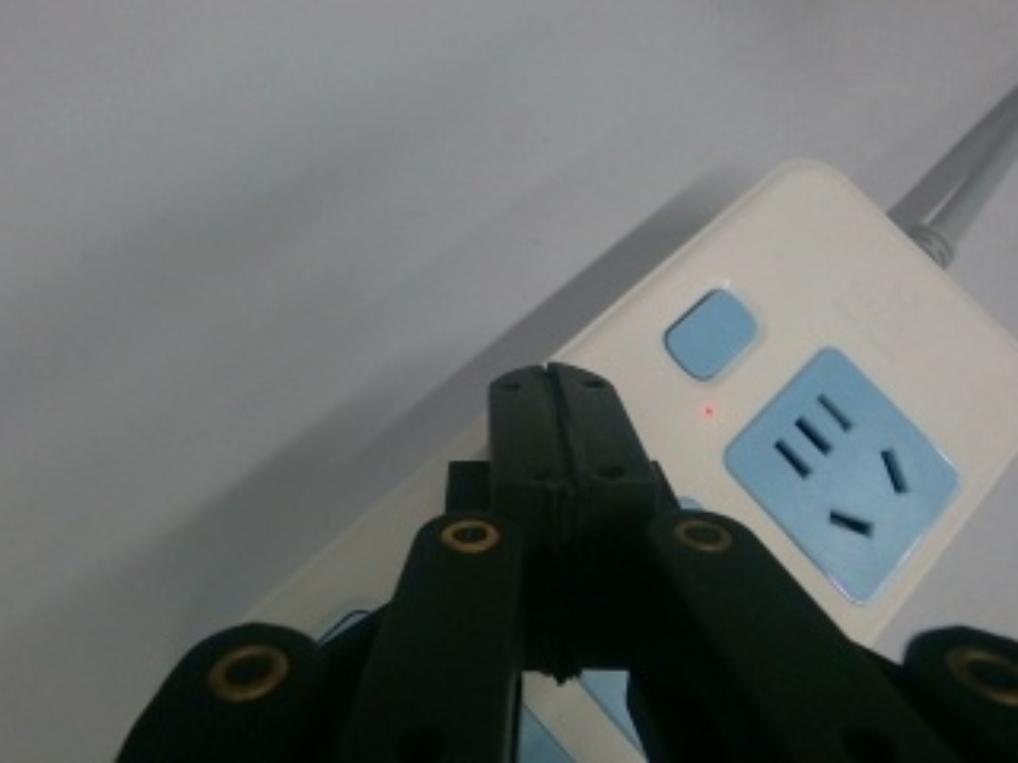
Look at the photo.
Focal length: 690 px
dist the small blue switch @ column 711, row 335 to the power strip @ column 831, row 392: 1.0 inches
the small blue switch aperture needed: 0.4 inches
